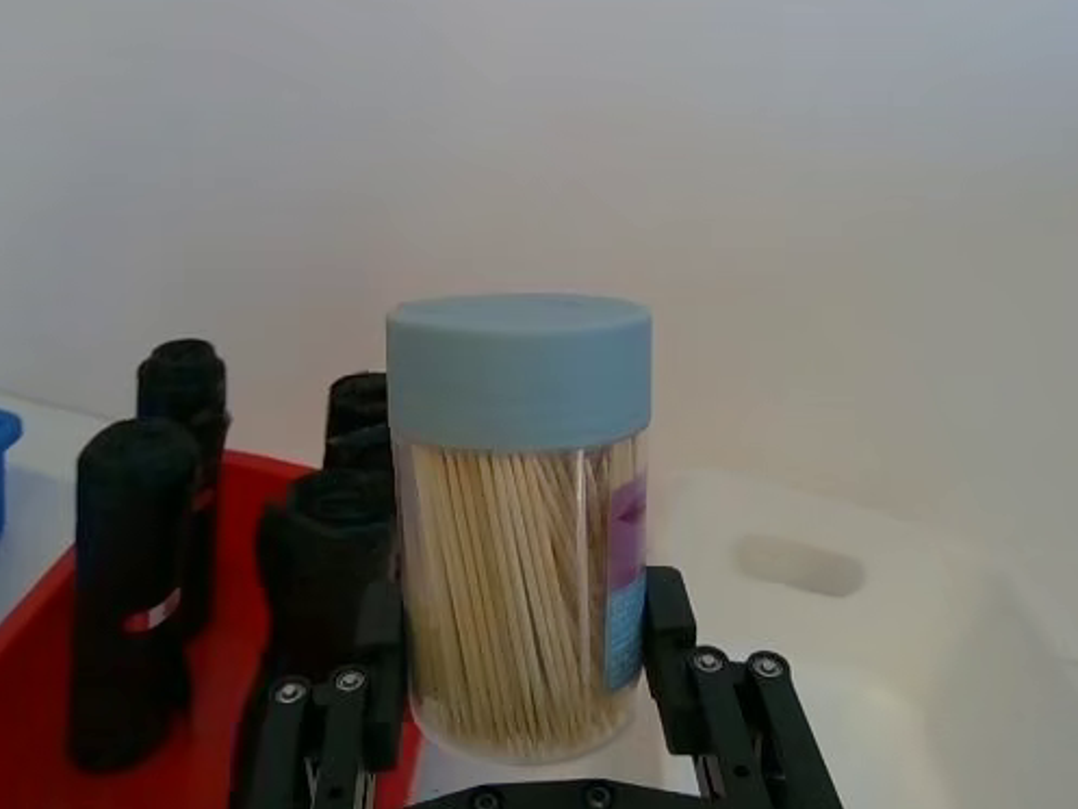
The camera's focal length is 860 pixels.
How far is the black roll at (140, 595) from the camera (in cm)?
31.4
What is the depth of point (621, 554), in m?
0.14
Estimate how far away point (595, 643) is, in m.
0.14
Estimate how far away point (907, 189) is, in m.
0.46
